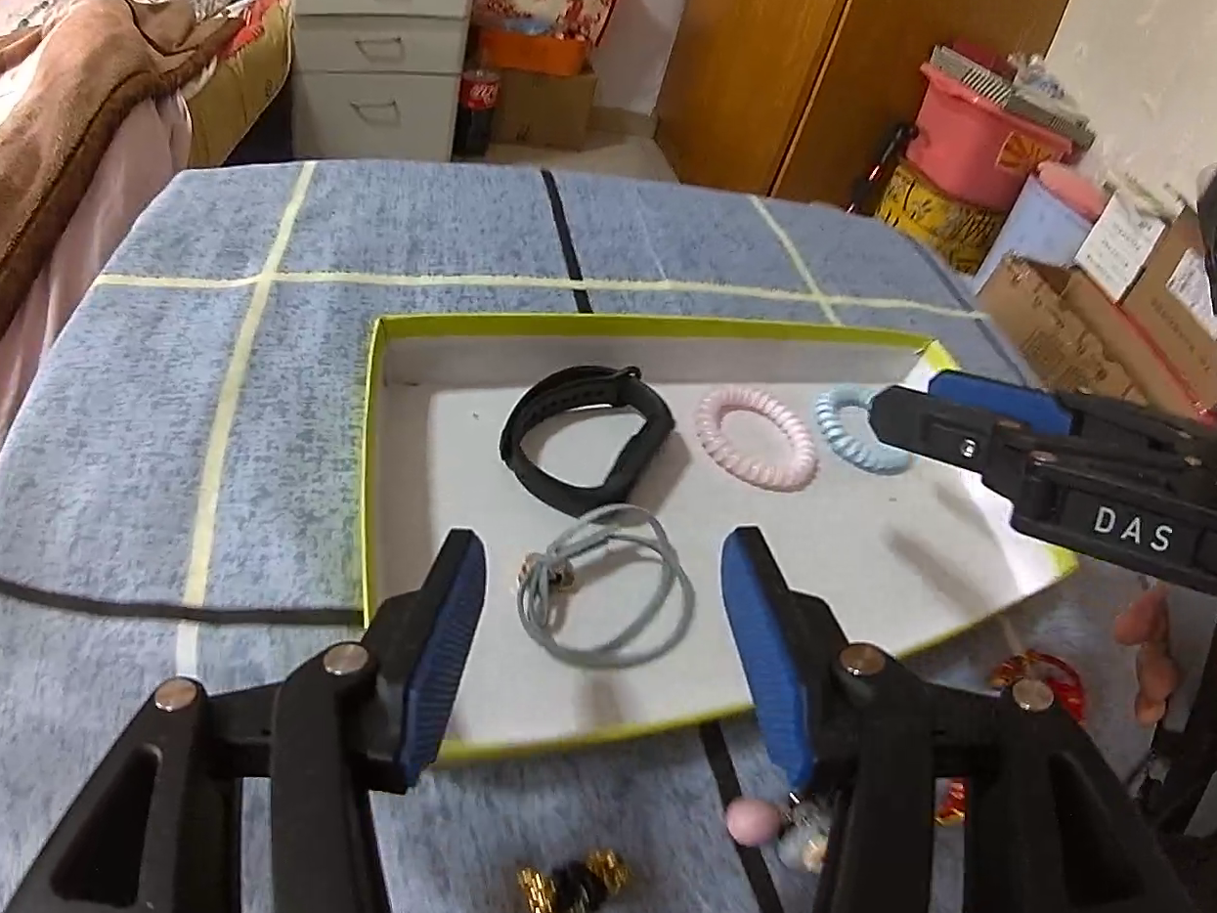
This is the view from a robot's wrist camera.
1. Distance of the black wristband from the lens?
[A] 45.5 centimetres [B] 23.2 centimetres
[B] 23.2 centimetres
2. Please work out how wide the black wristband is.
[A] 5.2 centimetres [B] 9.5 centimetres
[A] 5.2 centimetres
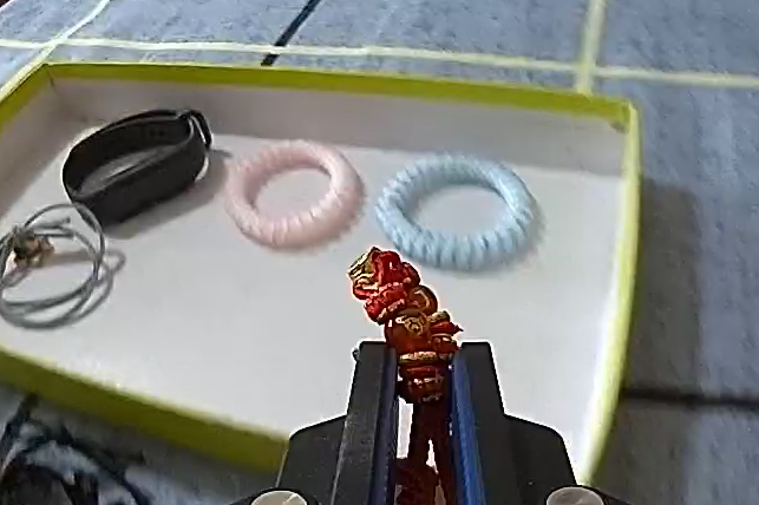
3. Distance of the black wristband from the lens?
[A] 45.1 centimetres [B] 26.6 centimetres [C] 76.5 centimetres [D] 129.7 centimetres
[B] 26.6 centimetres
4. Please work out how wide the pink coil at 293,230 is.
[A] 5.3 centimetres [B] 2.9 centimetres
[A] 5.3 centimetres
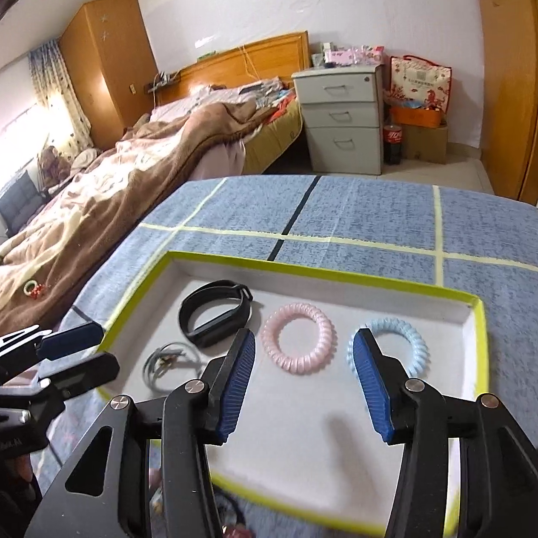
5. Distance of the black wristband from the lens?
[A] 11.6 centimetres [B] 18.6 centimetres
[B] 18.6 centimetres
